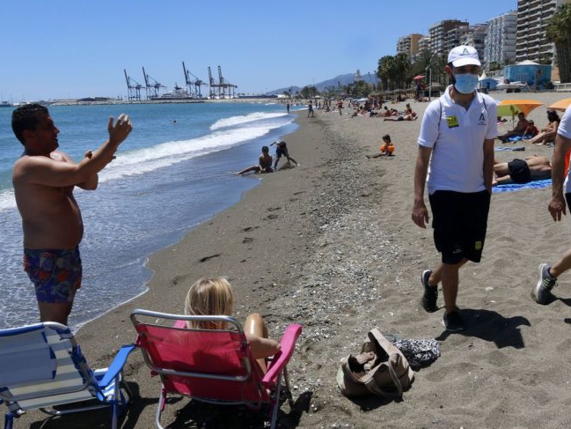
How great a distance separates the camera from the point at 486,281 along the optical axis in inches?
191

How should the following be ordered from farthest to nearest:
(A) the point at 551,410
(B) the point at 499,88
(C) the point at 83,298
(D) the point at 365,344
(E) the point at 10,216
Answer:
1. (B) the point at 499,88
2. (E) the point at 10,216
3. (C) the point at 83,298
4. (D) the point at 365,344
5. (A) the point at 551,410

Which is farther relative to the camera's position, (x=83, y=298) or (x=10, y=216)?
(x=10, y=216)

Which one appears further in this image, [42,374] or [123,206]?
[123,206]

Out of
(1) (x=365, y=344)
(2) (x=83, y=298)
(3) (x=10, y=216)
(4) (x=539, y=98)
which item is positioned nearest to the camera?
(1) (x=365, y=344)

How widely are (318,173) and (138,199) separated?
196 inches

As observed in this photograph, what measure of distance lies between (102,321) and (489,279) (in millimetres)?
4045

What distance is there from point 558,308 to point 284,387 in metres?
2.37

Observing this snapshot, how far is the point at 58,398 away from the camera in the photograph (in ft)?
10.5

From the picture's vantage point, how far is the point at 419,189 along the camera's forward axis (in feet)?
12.1

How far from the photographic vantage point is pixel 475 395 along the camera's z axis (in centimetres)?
306

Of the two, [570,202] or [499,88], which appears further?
[499,88]

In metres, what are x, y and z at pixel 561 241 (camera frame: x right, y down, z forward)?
(3.24, 0.32, 5.78)

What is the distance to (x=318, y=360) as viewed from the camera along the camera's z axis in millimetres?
3909

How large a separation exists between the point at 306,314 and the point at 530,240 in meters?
3.07

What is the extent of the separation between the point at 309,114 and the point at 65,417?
6613 centimetres

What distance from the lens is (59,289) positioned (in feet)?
11.4

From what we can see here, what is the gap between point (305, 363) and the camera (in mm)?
3907

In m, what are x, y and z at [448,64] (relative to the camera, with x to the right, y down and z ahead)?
(1.21, -1.11, 3.77)

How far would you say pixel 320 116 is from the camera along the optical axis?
58305 mm

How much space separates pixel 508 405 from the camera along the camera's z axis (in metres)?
2.90

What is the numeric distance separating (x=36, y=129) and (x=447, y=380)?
3106 mm

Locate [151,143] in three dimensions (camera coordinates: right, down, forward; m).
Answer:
(-8.82, -4.71, 35.04)
